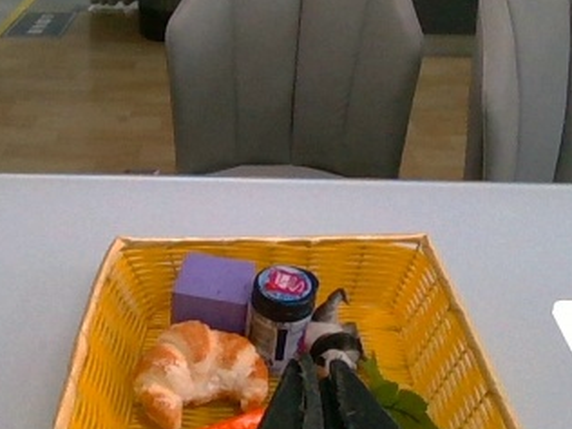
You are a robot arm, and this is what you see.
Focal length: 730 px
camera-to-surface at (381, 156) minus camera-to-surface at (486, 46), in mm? That's about 184mm.
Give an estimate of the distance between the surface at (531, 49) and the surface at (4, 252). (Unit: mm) Around 825mm, point to point.
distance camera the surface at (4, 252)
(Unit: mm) It's about 720mm away.
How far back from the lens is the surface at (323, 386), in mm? Close to 91mm.
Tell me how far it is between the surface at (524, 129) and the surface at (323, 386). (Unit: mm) Approximately 1138mm.
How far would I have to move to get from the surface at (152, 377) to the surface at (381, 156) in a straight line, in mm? About 857mm.
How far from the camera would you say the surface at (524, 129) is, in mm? Maybe 1157mm.
